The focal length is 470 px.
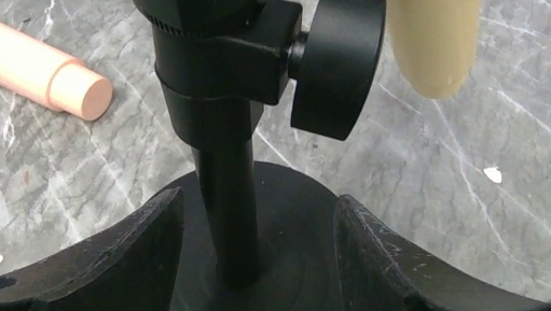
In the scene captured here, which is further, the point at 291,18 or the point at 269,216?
the point at 269,216

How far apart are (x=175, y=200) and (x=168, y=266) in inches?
0.76

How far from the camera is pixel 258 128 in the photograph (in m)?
0.254

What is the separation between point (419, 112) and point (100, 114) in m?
0.177

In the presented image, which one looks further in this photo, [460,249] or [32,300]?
[460,249]

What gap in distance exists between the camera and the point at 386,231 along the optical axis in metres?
0.111

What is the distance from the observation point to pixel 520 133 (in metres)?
0.250

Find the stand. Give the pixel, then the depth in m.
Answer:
(215, 17), 0.076 m

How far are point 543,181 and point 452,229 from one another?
0.191 ft

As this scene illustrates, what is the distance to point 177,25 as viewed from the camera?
7.8 centimetres

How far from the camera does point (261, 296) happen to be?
18.6cm

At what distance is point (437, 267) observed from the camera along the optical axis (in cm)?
8.9

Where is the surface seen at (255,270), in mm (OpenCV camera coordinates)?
(-8, 44, 180)

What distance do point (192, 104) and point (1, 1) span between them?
297mm

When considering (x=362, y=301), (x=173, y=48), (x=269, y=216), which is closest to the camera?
(x=173, y=48)

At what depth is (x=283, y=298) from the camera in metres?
0.186

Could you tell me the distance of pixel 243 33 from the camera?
0.267ft

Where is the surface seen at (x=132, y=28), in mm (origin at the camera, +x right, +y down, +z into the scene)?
(-93, -82, 299)
